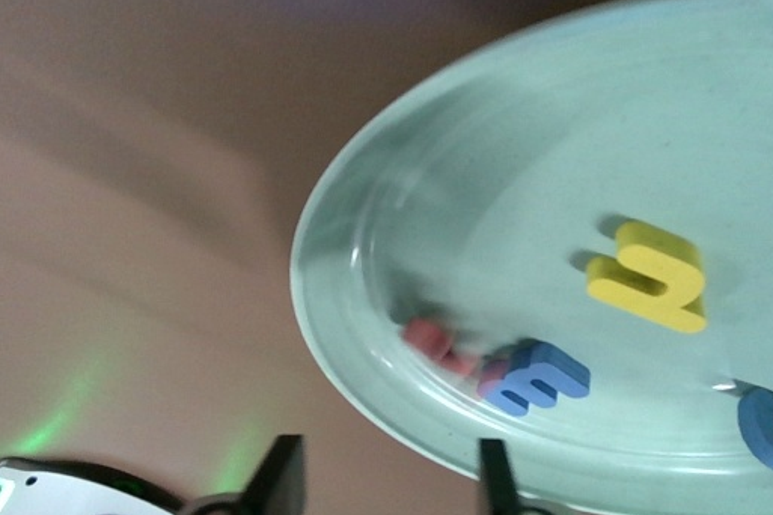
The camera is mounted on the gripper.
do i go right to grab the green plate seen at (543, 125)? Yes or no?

yes

